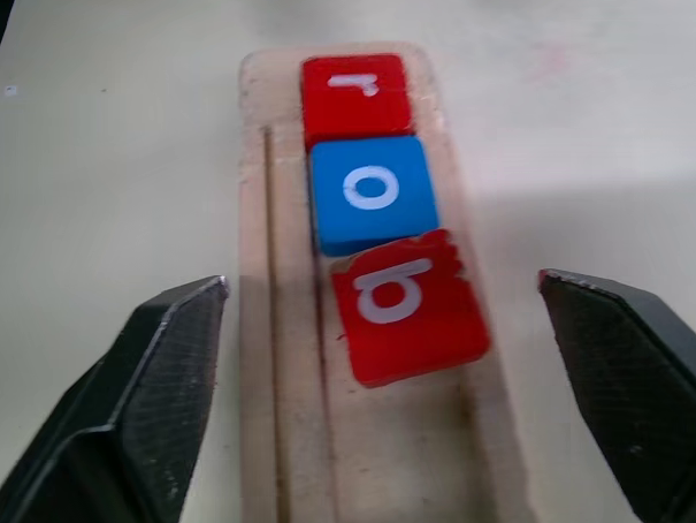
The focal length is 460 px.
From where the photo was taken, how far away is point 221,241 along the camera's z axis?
125 millimetres

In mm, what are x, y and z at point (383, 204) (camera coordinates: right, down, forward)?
(9, -15, 120)

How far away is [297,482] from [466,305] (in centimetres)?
5.4

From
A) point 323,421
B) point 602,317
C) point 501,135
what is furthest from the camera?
point 501,135

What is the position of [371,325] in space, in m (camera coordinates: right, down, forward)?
(0.005, 0.014, 0.103)

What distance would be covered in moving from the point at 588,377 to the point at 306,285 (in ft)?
0.213

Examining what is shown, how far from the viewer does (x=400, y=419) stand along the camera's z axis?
0.103 meters

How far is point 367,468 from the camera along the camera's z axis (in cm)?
9.9

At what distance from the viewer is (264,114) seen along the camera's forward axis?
5.50 inches

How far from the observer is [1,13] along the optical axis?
16.8 cm

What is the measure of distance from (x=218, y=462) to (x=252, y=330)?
0.030m

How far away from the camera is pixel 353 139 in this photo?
0.131 meters

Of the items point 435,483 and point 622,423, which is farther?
point 435,483

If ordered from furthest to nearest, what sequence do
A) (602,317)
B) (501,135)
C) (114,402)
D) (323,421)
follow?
(501,135)
(323,421)
(602,317)
(114,402)

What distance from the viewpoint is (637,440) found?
7.1 cm

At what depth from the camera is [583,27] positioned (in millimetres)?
159

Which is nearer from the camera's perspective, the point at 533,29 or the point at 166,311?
the point at 166,311

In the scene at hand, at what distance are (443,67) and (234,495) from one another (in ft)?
0.453

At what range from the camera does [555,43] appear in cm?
15.6

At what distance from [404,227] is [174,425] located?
7.1 centimetres

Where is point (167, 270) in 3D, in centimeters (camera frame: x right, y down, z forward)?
(-4.9, 0.2, 12.2)
